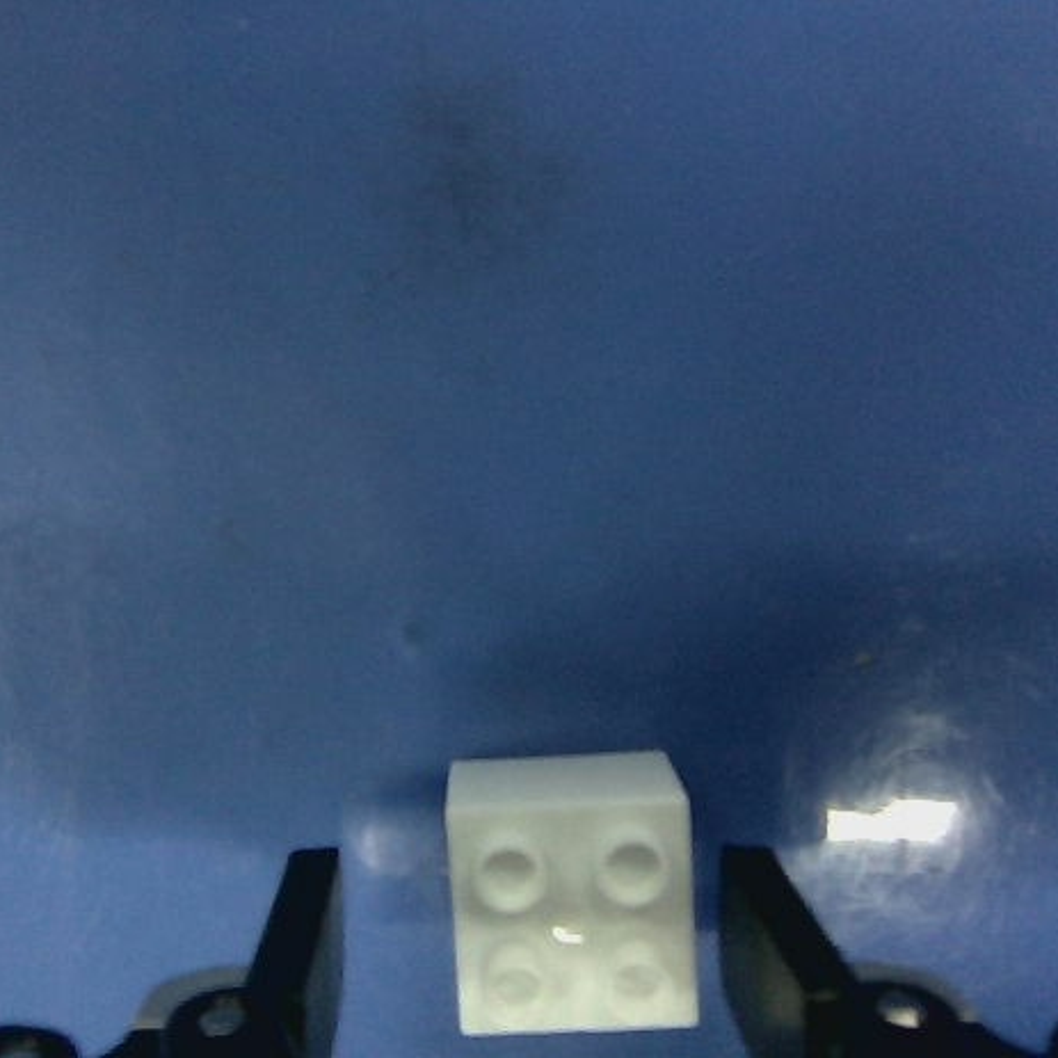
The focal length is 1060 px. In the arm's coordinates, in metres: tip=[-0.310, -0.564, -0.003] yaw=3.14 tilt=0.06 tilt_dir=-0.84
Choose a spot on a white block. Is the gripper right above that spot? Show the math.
White block: at (567, 922)
Where the gripper would land: (540, 893)
Error right in the image ≈ 0.004 m
Error up in the image ≈ 0.004 m
Image right, in the arm's axes = (cos(yaw), sin(yaw)) = (cos(3.14), sin(3.14)) = (-1.000, 0.002)
Image up, in the arm's axes = (-sin(yaw), cos(yaw)) = (-0.002, -1.000)
Move = error right · image right + error up · image up = 0.004 · (-1.000, 0.002) + 0.004 · (-0.002, -1.000) = (-0.004, -0.004) m
Goal = tip + move = (-0.310, -0.564) + (-0.004, -0.004) = (-0.314, -0.568) m
Distance to move = √((-0.004)² + (-0.004)²) = 0.006 m
Lined up (within 0.02 m)? 0.006 < 0.02, so yes
